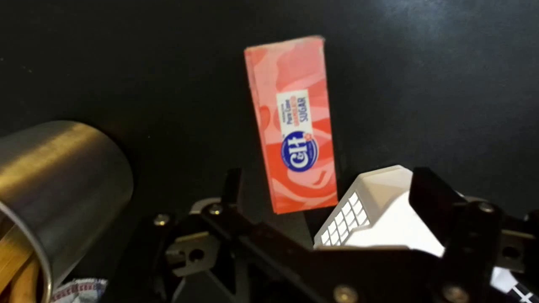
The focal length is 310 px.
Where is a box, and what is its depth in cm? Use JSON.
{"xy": [285, 63], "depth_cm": 15.9}
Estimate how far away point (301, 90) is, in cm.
16.4
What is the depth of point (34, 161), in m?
0.238
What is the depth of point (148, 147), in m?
0.344
